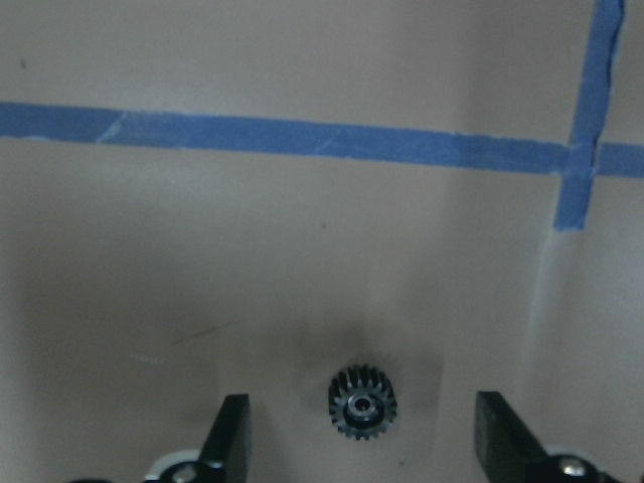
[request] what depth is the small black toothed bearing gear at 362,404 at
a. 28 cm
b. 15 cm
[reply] b
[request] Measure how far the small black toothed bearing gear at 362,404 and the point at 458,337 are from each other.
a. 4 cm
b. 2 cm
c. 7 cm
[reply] a
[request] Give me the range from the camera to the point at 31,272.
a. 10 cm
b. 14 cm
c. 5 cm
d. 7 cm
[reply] b
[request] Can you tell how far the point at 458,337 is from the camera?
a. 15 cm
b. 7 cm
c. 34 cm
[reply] a
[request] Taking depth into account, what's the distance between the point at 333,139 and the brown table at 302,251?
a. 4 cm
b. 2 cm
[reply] a
